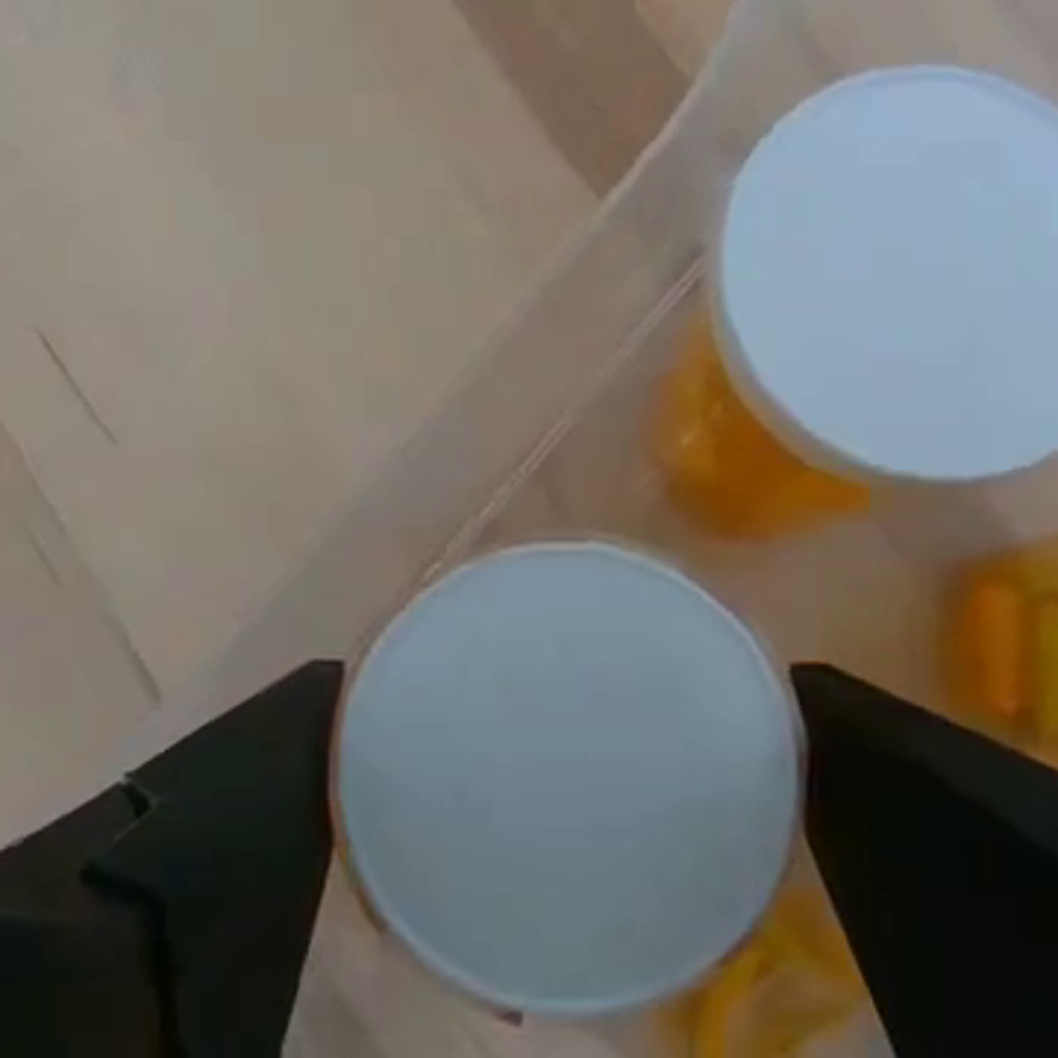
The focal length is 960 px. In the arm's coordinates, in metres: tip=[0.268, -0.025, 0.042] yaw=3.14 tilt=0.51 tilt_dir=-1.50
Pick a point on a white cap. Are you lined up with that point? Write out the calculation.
White cap: pixel (568, 730)
Where the gripper would land: (583, 697)
Gap right in the picture: about -0.002 m
Gap up in the picture: about -0.003 m
Picture right, in the arm's axes = (cos(yaw), sin(yaw)) = (cos(3.14), sin(3.14)) = (-1.000, 0.002)
Picture up, in the arm's axes = (-sin(yaw), cos(yaw)) = (-0.002, -1.000)
Move = gap right * picture right + gap up * picture up = -0.002 * (-1.000, 0.002) + (-0.003) * (-0.002, -1.000) = (0.002, 0.003) m
Target = tip + move = (0.268, -0.025) + (0.002, 0.003) = (0.270, -0.022) m
Distance to move = sqrt(0.002^2 + 0.003^2) = 0.004 m
Lined up (within 0.02 m)? 0.004 < 0.02, so yes
